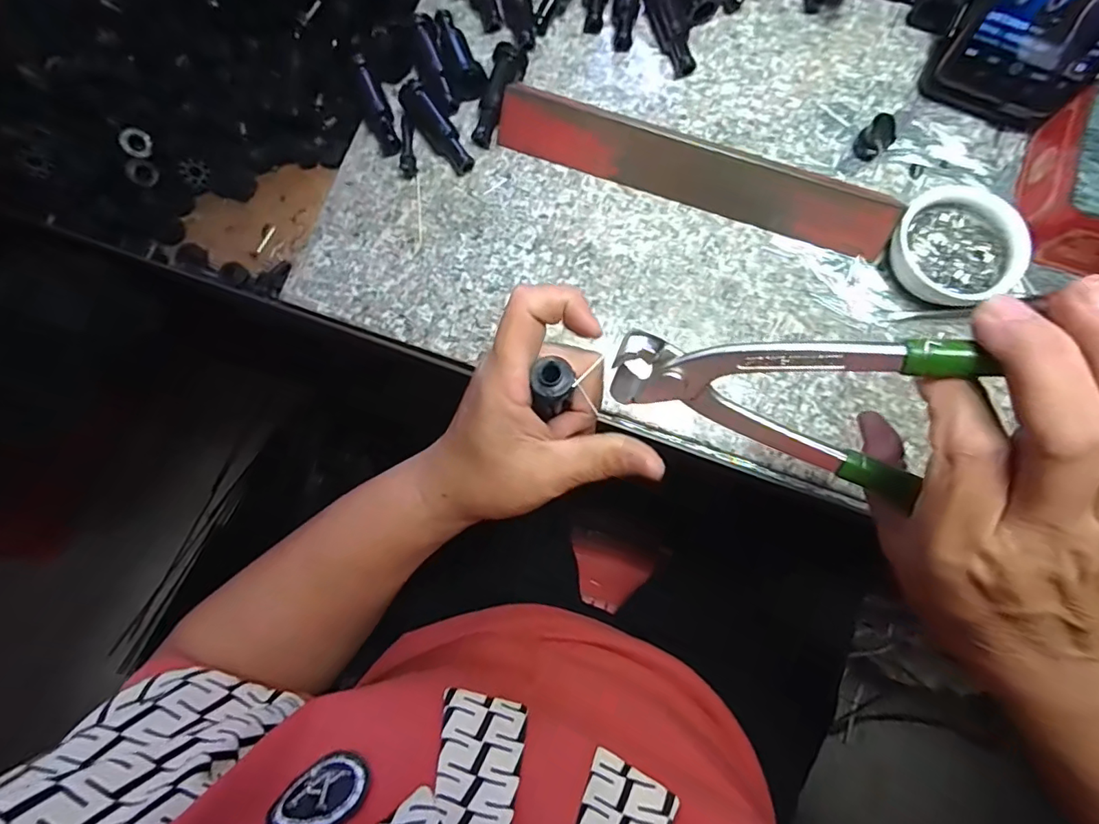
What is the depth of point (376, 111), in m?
0.354
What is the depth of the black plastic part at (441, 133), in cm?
35.3
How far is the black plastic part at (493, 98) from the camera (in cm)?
36.3
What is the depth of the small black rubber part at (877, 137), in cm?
34.7
